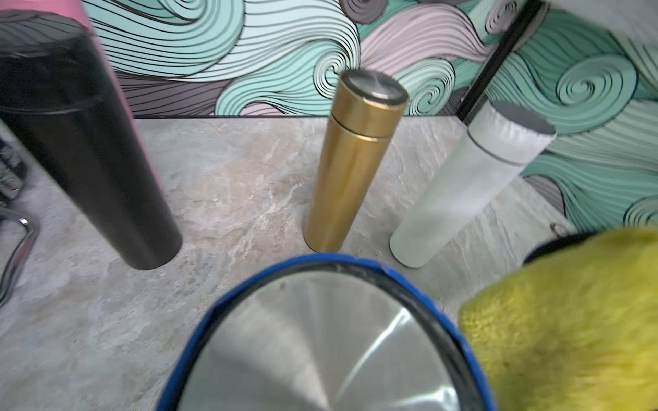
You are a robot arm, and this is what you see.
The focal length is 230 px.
Could you estimate how far the surface at 253,200 is from the camera? Measure in m.
Answer:
About 0.379m
Would you say the surface at 503,252 is behind the surface at 186,221, depth-wise, from the camera's view? Write 1 for yes and 0 for no.
Answer:
1
Is it more than 0.2m from the camera to the surface at 190,218? Write 1 for yes and 0 for no.
Answer:
1
Quick one: depth of the surface at 474,65? Measure in m.
Answer:
About 0.675m
Taking depth into account, what's the distance between the surface at 186,221 and the surface at 253,200? Measure in m.
Answer:
About 0.098m
In this image, is the surface at 418,131 over 2m away from the camera? Write 1 for yes and 0 for no.
Answer:
0
Report the depth value at the surface at 66,372. Measure in m.
Answer:
About 0.215m
